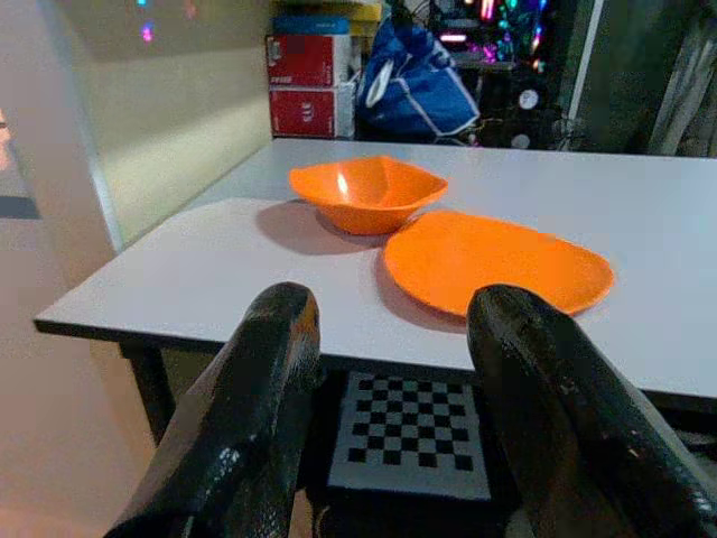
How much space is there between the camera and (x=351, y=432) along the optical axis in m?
0.86

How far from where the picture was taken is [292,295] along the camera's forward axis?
0.09 meters

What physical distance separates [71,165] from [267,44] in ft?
1.92

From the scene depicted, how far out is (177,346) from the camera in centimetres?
37.1

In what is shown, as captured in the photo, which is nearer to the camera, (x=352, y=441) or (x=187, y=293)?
(x=187, y=293)

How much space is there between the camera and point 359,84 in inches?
39.88

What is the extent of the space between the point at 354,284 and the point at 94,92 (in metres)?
0.37

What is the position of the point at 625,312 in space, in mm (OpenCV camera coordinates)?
(238, 44, 399)

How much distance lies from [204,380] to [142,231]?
602 millimetres

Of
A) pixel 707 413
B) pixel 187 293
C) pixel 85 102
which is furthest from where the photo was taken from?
pixel 85 102

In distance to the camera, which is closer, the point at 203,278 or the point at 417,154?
the point at 203,278

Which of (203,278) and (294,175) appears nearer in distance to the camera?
(203,278)

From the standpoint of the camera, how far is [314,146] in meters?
0.92

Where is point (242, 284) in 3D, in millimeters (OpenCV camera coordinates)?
(-110, 20, 432)

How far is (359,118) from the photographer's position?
103.2cm

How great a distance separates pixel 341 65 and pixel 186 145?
44.1 cm

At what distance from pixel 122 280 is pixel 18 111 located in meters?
0.23

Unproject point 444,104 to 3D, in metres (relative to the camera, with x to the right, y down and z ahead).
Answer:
(0.195, -0.354, 1.012)

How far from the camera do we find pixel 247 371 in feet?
0.22

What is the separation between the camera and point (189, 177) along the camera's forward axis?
713mm

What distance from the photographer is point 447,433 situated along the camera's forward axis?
851 millimetres

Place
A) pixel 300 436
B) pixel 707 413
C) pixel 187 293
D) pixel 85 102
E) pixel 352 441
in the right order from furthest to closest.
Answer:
1. pixel 352 441
2. pixel 85 102
3. pixel 187 293
4. pixel 707 413
5. pixel 300 436

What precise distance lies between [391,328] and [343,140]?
72.9 centimetres
